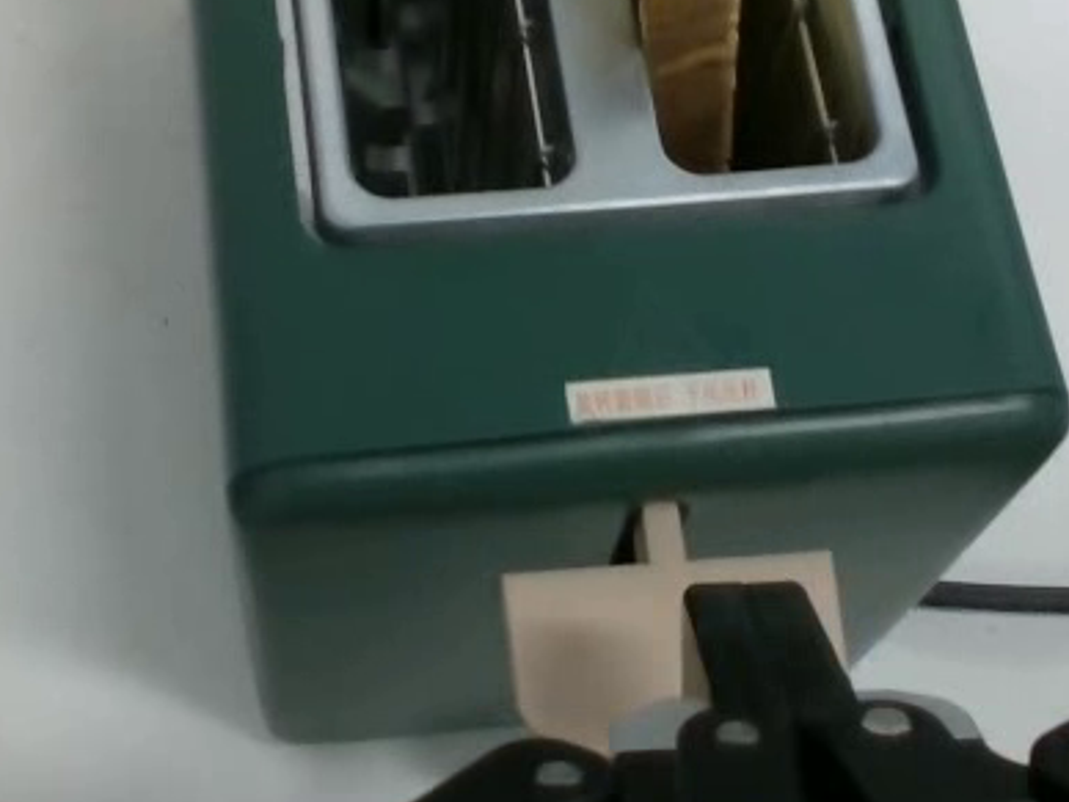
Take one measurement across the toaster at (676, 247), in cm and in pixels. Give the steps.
True span ≈ 12.1 cm
Opposite edges: (215, 285), (1014, 221)
Apparent span = sqrt((1014 - 215)^2 + (285 - 221)^2) = 802 px
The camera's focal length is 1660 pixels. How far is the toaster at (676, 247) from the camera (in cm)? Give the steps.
Depth = focal length * true span / apparent span = 1660 * 12.1 / 802 = 25.0 cm
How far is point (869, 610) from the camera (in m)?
0.318
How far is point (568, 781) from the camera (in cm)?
14.3
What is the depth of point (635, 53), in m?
0.260
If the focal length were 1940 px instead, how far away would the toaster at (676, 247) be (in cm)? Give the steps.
Depth = focal length * true span / apparent span = 1940 * 12.1 / 802 = 29.3 cm
